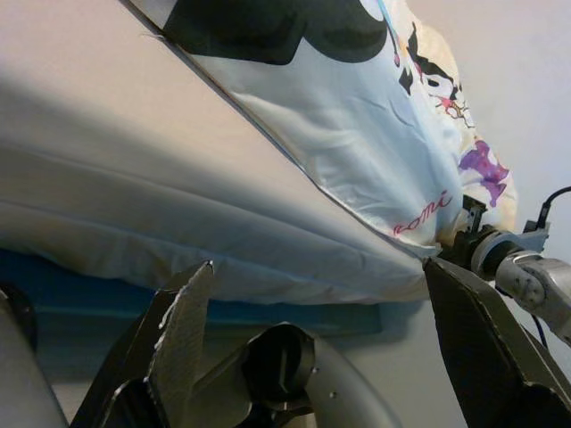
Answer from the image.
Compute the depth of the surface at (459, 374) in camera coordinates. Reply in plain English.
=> From the lens, the surface at (459, 374) is about 8.7 centimetres away.
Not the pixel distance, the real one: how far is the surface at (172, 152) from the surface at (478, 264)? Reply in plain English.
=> From the surface at (172, 152) to the surface at (478, 264) it is 38.1 centimetres.
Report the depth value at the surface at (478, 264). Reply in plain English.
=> The surface at (478, 264) sits 43.3 centimetres from the camera.
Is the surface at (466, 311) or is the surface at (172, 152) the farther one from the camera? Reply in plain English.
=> Measured from the camera, the farther of the surface at (466, 311) and the surface at (172, 152) is the surface at (172, 152).
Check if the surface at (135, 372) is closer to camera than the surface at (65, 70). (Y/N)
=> Y.
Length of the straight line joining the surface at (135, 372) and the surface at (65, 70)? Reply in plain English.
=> Between the surface at (135, 372) and the surface at (65, 70), the distance is 16.5 centimetres.
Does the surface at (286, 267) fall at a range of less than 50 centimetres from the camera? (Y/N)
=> Y.
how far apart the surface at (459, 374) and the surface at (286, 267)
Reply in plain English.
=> The estimated distance from the surface at (286, 267) to the surface at (459, 374) is 29.0 centimetres.
